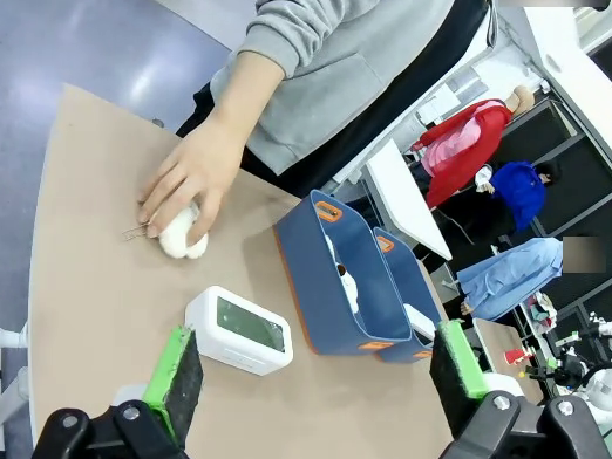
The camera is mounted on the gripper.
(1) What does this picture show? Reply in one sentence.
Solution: A person in a grey sweatshirt reaches for a small white object on a tan table, near a white device with a screen and two blue bins, while other people stand in the background.
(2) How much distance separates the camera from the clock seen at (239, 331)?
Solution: approximately 469 mm
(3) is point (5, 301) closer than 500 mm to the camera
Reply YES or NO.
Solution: NO
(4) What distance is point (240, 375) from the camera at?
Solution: approximately 501 mm
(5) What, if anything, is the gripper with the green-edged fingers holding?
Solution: The gripper is open and isn't holding anything.
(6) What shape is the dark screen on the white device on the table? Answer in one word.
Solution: Rectangular
